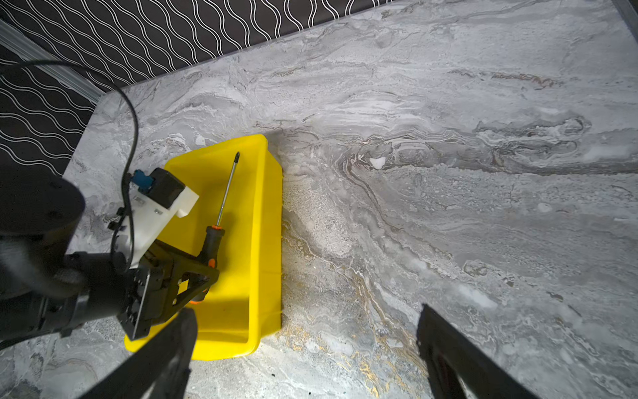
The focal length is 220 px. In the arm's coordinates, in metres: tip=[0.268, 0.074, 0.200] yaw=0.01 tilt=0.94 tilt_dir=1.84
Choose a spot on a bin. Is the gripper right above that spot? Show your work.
Bin: pixel (267, 248)
Going straight down, the gripper lands at: (362, 310)
Error right in the picture: about -0.099 m
Error up in the picture: about 0.063 m
Picture right, in the arm's axes = (cos(yaw), sin(yaw)) = (cos(0.01), sin(0.01)) = (1.000, 0.010)
Picture up, in the arm's axes = (-sin(yaw), cos(yaw)) = (-0.010, 1.000)
Move = error right * picture right + error up * picture up = -0.099 * (1.000, 0.010) + 0.063 * (-0.010, 1.000) = (-0.100, 0.062) m
New position = tip + move = (0.268, 0.074) + (-0.100, 0.062) = (0.168, 0.136) m
Distance to move = sqrt((-0.100)^2 + 0.062^2) = 0.118 m
Lined up (within 0.02 m)? 0.118 >= 0.02, so no
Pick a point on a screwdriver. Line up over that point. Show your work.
Screwdriver: pixel (213, 242)
Going straight down, the gripper lands at: (362, 310)
Error right in the picture: about -0.185 m
Error up in the picture: about 0.079 m
Picture right, in the arm's axes = (cos(yaw), sin(yaw)) = (cos(0.01), sin(0.01)) = (1.000, 0.010)
Picture up, in the arm's axes = (-sin(yaw), cos(yaw)) = (-0.010, 1.000)
Move = error right * picture right + error up * picture up = -0.185 * (1.000, 0.010) + 0.079 * (-0.010, 1.000) = (-0.186, 0.077) m
New position = tip + move = (0.268, 0.074) + (-0.186, 0.077) = (0.082, 0.151) m
Distance to move = sqrt((-0.186)^2 + 0.077^2) = 0.201 m
Lined up to begin with (within 0.02 m)? 0.201 >= 0.02, so no
